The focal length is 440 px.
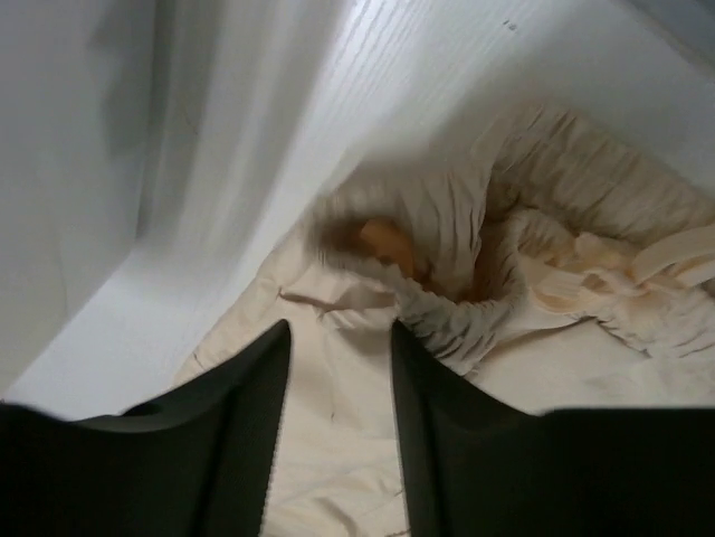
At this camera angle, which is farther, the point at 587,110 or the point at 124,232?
the point at 124,232

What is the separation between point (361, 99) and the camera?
0.183 meters

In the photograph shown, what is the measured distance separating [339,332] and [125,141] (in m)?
0.144

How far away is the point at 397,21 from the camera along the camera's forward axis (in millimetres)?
157

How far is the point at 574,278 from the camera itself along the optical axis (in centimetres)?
16.2

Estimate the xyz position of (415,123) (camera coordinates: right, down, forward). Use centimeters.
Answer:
(2.4, -6.3, 18.2)

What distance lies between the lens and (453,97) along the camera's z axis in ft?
0.555

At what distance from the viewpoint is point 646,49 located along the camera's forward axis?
0.451ft

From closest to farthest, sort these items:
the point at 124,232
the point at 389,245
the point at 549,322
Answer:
the point at 389,245, the point at 549,322, the point at 124,232

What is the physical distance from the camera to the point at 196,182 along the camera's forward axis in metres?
0.251

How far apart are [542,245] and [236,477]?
0.129 metres

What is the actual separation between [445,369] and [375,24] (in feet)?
0.428

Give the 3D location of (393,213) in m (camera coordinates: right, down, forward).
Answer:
(0.013, -0.022, 0.154)

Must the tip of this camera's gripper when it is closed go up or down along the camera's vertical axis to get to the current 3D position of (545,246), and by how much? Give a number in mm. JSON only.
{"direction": "up", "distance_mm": 27}

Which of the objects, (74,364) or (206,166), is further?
(74,364)

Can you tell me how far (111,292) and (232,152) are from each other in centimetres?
22.6

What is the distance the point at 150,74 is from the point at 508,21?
0.508ft

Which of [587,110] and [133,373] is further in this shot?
[133,373]

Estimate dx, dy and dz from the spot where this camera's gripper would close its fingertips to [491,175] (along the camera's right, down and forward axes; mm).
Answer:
(55, -53, 9)

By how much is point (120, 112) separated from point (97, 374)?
0.456 metres

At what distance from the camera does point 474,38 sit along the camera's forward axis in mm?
152

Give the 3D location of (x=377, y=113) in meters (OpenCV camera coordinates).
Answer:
(0.008, -0.068, 0.185)

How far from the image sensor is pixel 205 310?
345 mm

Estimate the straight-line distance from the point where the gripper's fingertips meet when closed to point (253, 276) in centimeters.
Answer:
15.9

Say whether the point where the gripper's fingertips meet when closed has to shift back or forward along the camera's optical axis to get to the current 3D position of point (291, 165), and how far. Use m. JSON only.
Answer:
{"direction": "forward", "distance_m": 0.070}

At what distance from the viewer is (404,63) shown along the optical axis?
0.547 ft

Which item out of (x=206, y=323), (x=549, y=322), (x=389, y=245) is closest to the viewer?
(x=389, y=245)
